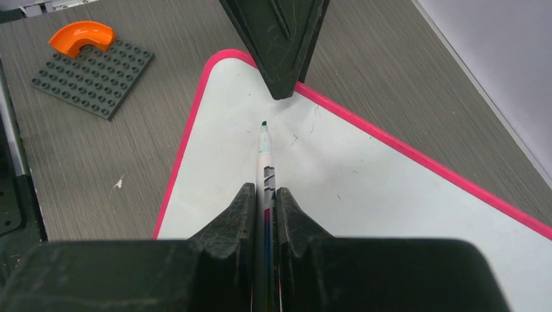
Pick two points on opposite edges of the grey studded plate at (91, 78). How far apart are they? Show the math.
Actual size ≈ 13.3 cm
Edges: (54, 53), (133, 87)
Size in the image = √((133 - 54)² + (87 - 53)²) = 86 px
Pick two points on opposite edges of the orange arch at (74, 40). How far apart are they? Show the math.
Actual size ≈ 9.0 cm
Edges: (51, 46), (113, 30)
Size in the image = √((113 - 51)² + (46 - 30)²) = 64 px
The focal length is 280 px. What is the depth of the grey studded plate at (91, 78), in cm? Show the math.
Distance from the camera = focal length · actual size / size in the image = 280 · 13.3 / 86 = 43.3 cm
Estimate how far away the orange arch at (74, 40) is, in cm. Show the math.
Distance from the camera = focal length · actual size / size in the image = 280 · 9.0 / 64 = 39.4 cm
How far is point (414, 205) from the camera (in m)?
0.199
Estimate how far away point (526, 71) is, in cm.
44.9
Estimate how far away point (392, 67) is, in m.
0.495
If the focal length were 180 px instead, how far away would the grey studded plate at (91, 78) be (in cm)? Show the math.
Distance from the camera = focal length · actual size / size in the image = 180 · 13.3 / 86 = 27.8 cm
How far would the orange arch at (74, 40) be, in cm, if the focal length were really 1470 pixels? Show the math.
Distance from the camera = focal length · actual size / size in the image = 1470 · 9.0 / 64 = 206.7 cm
